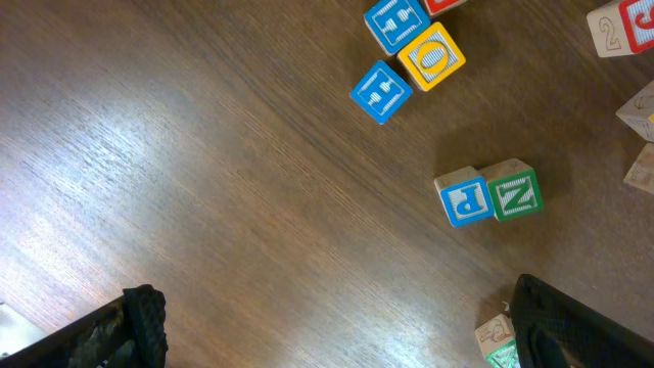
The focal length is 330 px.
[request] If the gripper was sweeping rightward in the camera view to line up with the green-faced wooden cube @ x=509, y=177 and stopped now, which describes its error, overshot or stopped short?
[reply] stopped short
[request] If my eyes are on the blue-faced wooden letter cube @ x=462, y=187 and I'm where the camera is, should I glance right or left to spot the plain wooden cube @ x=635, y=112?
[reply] right
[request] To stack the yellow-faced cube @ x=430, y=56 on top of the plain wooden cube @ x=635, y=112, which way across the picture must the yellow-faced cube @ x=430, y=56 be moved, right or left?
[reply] right
